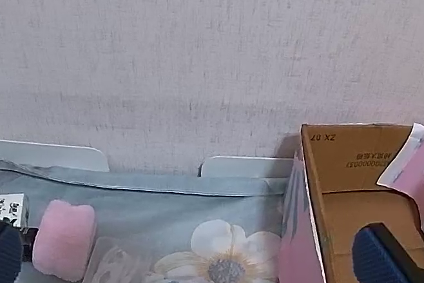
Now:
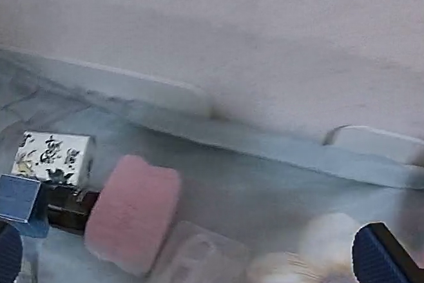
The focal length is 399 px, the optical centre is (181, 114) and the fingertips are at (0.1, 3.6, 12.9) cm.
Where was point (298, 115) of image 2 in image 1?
[171, 156]
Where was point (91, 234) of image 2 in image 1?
[37, 257]
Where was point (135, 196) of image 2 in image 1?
[64, 226]
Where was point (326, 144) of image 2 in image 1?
[199, 175]
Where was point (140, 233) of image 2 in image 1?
[71, 251]
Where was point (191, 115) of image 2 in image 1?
[95, 170]
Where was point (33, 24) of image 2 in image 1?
out of view
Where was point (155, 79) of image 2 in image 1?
[66, 146]
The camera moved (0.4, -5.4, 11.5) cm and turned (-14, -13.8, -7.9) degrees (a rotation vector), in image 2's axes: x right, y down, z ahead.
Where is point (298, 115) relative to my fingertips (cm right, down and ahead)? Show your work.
In image 1: (171, 156)
Lens distortion: small
With the camera's turn undone = (171, 156) rotated by (14, 13.8, 7.9) degrees = (270, 63)
Parallax in y = 63 - 115 = -52 px
Pixels from centre = 63 - 114 = -51 px
Depth = (focal length * move down - pixels from centre * move ahead) / parallax = (399 * (-5.4) - (-51) * 11.5) / (-52) = (-2154.6 - (-586.5)) / (-52) = -1568.1 / (-52) = 30.2 cm
Right of the camera ~ 9.1 cm
Down from the camera ~ 0.1 cm
From the fingertips = (right, down, depth) - fingertips = (9.1, 0.1, 30.2) - (0.1, 3.6, 12.9) = (9.0, -3.5, 17.3) cm
Between the fingers? no
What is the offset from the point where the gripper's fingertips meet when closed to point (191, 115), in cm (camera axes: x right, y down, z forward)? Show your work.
In image 1: (95, 170)
Lens distortion: small
With the camera's turn undone = (95, 170) rotated by (14, 13.8, 7.9) degrees = (193, 66)
Parallax in y = 66 - 115 = -49 px
Pixels from centre = 66 - 114 = -48 px
Depth = (focal length * move down - pixels from centre * move ahead) / parallax = (399 * (-5.4) - (-48) * 11.5) / (-49) = (-2154.6 - (-552)) / (-49) = -1602.6 / (-49) = 32.7 cm
Right of the camera = (x - centre x) * depth / focal length = (191 - 181) * 32.7 / 399 = 0.8 cm
Down from the camera = (y - centre y) * depth / focal length = (115 - 114) * 32.7 / 399 = 0.1 cm
From the fingertips = (right, down, depth) - fingertips = (0.8, 0.1, 32.7) - (0.1, 3.6, 12.9) = (0.7, -3.5, 19.8) cm
Between the fingers? no
